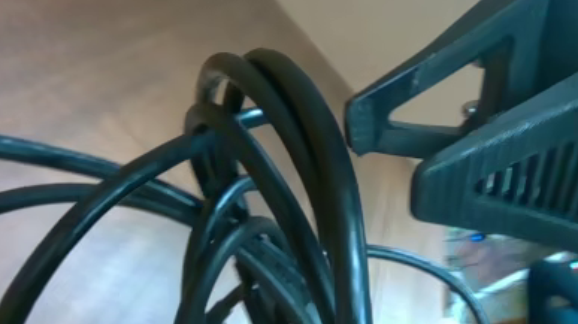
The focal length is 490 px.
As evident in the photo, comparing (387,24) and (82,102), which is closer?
(82,102)

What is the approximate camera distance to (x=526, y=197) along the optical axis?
0.121m

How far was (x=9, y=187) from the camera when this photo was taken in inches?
13.78

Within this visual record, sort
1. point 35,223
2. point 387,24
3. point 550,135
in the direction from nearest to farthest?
1. point 550,135
2. point 35,223
3. point 387,24

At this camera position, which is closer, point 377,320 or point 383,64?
point 377,320

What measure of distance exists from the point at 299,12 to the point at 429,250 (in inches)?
17.72

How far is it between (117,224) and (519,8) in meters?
0.331

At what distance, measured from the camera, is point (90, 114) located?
1.414 ft

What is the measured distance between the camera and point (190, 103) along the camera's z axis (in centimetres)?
52.9

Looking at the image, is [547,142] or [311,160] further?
[547,142]

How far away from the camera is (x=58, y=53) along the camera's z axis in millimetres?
444

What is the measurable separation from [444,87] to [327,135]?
0.779 meters

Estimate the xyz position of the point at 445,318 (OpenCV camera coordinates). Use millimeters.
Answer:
(228, 229, 671)

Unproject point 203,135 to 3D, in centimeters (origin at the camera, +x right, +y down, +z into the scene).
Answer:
(-2.2, -0.7, 13.2)

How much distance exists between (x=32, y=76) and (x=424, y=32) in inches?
23.01

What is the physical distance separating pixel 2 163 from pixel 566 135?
35.7 centimetres

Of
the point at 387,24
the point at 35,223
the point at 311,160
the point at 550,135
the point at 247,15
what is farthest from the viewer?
the point at 387,24

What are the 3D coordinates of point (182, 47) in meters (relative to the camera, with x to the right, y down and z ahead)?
(-0.116, -0.129, 0.576)

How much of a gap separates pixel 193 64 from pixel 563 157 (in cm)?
49.9

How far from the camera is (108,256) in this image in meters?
0.369

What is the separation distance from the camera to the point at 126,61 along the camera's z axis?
1.632 feet

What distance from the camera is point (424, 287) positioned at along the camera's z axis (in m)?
0.677

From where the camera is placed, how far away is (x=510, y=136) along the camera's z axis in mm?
109
